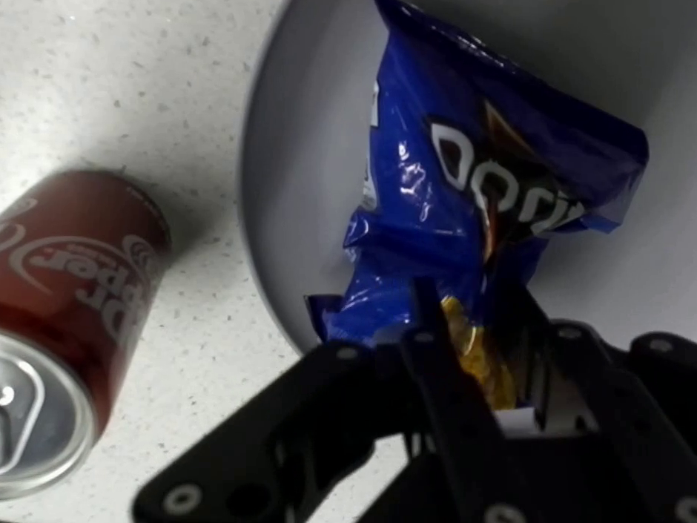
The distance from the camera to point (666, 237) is 250mm.
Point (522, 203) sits 154mm from the camera.
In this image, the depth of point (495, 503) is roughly 72mm.
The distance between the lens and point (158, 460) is 279mm.
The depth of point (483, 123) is 159mm.
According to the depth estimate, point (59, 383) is 128mm from the camera.
